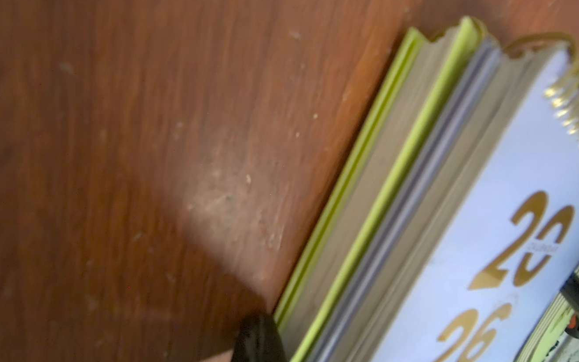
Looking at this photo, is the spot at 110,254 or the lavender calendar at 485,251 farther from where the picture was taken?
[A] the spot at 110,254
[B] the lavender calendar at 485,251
B
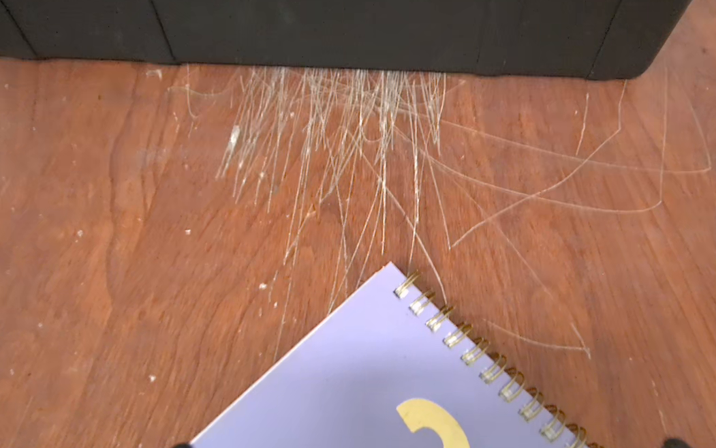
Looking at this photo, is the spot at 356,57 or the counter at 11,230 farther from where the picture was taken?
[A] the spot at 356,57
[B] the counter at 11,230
A
